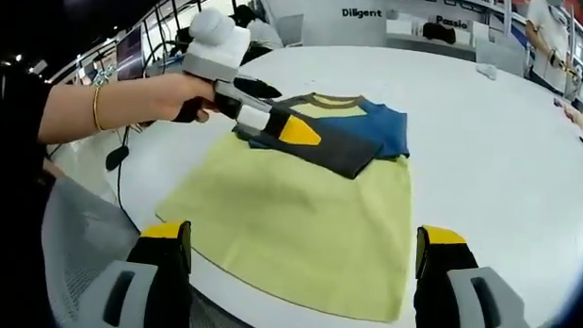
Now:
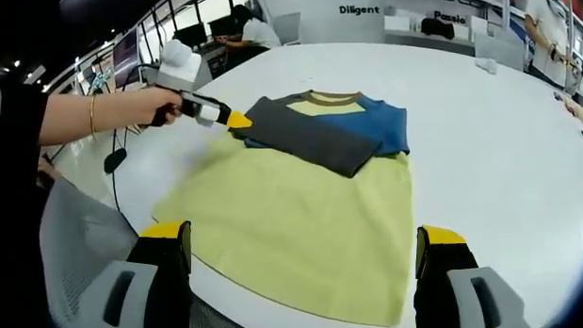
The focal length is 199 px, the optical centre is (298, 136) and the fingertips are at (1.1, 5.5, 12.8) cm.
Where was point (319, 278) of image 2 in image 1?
[321, 275]
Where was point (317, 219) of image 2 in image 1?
[320, 218]
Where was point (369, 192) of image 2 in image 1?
[370, 193]
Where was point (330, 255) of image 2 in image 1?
[332, 253]
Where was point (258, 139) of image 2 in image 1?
[262, 139]
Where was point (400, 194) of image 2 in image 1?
[400, 195]
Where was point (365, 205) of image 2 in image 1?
[367, 205]
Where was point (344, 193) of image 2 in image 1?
[346, 194]
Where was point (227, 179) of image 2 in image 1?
[231, 179]
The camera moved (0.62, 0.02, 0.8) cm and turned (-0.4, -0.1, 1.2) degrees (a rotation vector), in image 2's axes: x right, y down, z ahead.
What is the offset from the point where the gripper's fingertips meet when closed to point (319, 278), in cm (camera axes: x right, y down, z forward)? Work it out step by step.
In image 1: (321, 275)
Lens distortion: too large to triangulate
Depth ≈ 16.1 cm
Right of the camera ≈ 2.1 cm
Down from the camera ≈ 14.2 cm
Offset = (right, down, depth) − fingertips = (2.1, 14.2, 16.1) − (1.1, 5.5, 12.8) = (1.0, 8.7, 3.3) cm
Between the fingers? no
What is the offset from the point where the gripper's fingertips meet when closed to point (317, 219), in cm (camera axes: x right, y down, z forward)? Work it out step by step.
In image 1: (320, 218)
Lens distortion: small
Corrected for the turn = (320, 218) rotated by (0.4, 0.1, -1.2) degrees = (322, 216)
Disparity in x = 322 − 317 = 5 px, too small to triangulate
Depth ≈ 22.0 cm
Right of the camera ≈ 2.2 cm
Down from the camera ≈ 9.8 cm
Offset = (right, down, depth) − fingertips = (2.2, 9.8, 22.0) − (1.1, 5.5, 12.8) = (1.1, 4.3, 9.2) cm
Between the fingers? no
